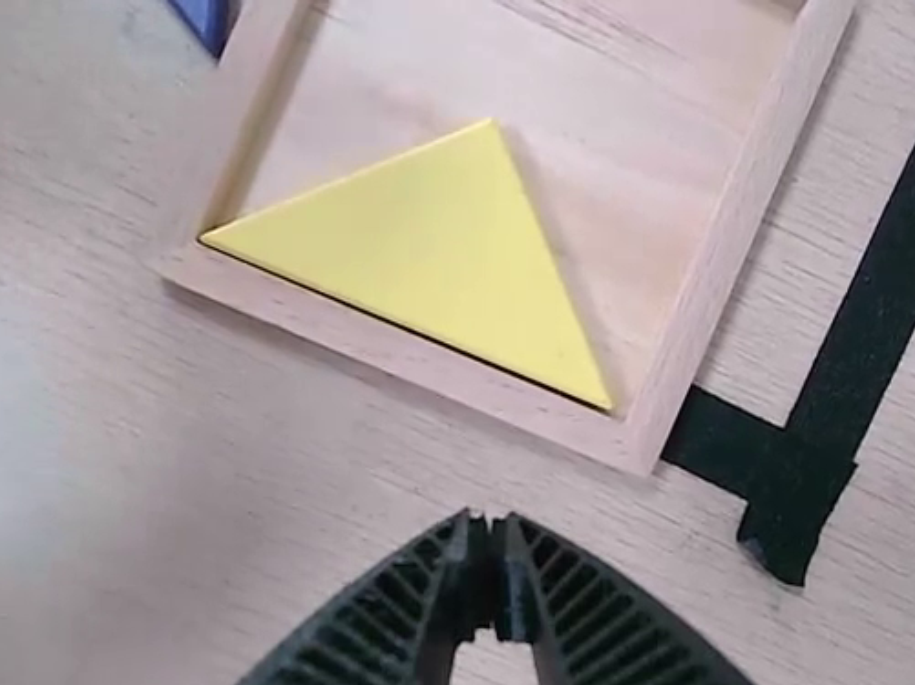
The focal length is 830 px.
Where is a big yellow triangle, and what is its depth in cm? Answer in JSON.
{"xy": [426, 247], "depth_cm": 17.9}
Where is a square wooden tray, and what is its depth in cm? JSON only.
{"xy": [740, 240], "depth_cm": 18.6}
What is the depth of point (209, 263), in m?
0.18
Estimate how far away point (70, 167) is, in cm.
18.5
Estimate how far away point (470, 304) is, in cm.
18.1
